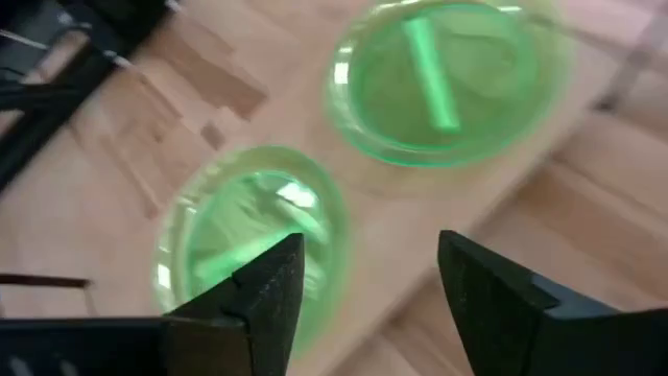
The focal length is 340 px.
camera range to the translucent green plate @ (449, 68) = 24 cm
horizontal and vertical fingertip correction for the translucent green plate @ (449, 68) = right by 6 cm; up by 5 cm
